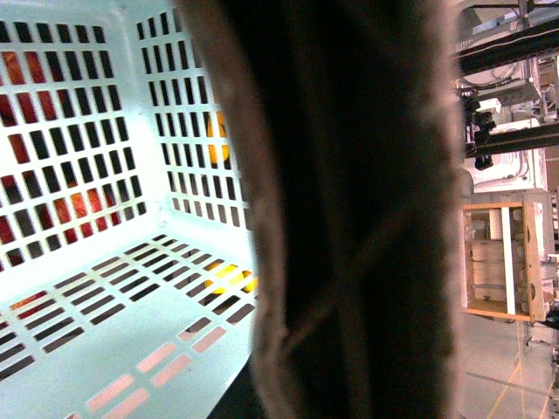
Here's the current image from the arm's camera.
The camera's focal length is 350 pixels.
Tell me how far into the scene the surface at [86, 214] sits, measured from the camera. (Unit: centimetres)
approximately 30.1 centimetres
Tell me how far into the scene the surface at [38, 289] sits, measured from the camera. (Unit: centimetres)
approximately 27.0 centimetres
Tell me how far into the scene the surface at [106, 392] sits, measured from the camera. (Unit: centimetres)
approximately 19.8 centimetres
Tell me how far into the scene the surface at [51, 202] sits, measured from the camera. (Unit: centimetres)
approximately 27.6 centimetres
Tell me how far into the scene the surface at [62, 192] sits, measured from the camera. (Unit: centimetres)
approximately 28.1 centimetres
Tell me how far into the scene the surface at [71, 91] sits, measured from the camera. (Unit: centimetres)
approximately 26.9 centimetres
